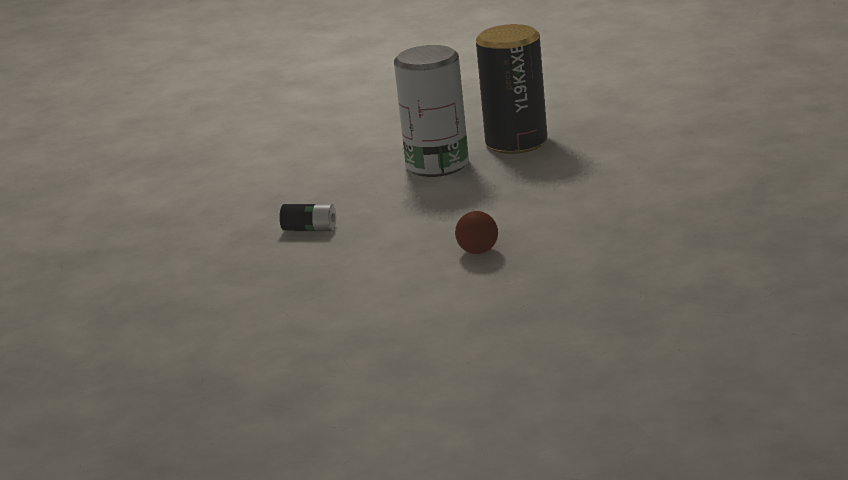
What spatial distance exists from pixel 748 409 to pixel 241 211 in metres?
0.64

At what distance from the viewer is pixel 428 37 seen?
87.87 inches

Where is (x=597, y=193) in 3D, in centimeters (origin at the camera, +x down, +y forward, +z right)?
(-4.5, 174.3, 17.0)

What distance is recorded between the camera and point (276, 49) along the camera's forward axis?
2.25 metres

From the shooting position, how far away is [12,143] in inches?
80.19

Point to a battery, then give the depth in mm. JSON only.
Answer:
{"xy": [307, 217], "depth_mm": 1715}

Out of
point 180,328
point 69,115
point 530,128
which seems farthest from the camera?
point 69,115

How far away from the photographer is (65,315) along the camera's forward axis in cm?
161.6

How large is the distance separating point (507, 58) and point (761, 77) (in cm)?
34.1

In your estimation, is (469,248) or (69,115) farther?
(69,115)

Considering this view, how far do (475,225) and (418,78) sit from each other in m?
0.22

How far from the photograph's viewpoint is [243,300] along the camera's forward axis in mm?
1607

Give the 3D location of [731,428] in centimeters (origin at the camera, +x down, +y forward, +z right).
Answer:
(14.0, 132.7, 22.9)

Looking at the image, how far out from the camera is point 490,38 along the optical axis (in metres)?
1.82

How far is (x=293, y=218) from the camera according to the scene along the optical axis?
1.72 meters

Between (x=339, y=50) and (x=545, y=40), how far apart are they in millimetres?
258

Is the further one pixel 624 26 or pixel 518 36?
pixel 624 26

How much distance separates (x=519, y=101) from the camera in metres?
1.83
